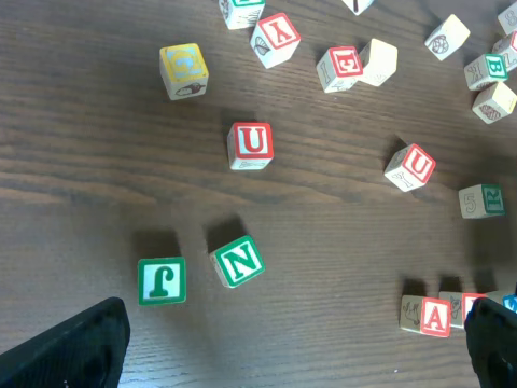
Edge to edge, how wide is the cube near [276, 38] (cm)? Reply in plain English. Just about 4.2 centimetres.
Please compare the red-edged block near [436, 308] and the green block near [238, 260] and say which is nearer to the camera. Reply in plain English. The green block is closest.
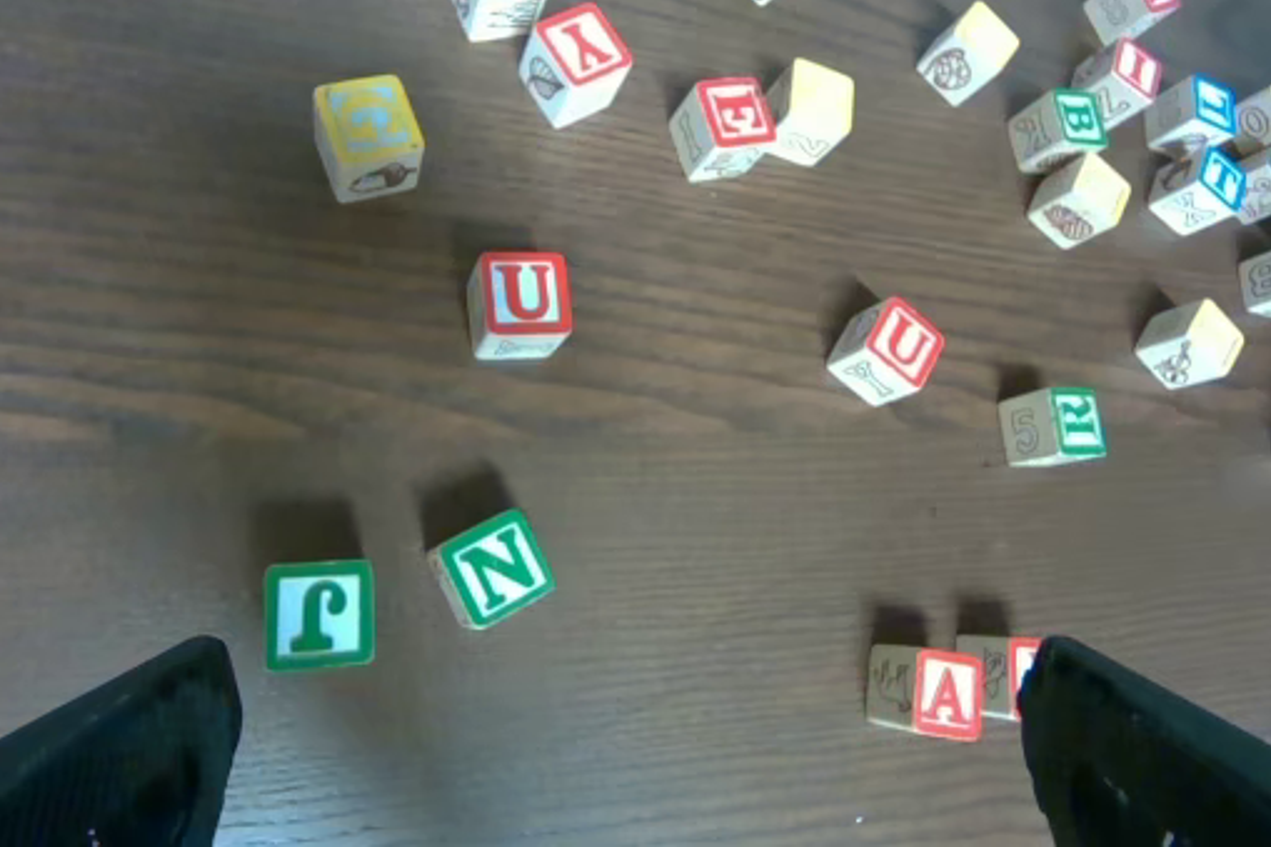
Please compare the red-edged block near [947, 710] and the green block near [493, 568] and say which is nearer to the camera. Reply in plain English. The green block is closest.
